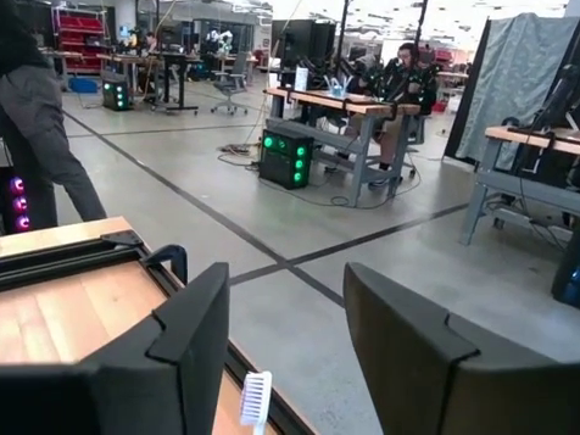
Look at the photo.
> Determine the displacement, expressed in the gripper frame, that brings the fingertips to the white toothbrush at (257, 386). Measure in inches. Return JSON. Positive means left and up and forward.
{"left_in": 0.3, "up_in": -5.0, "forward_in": 3.5}
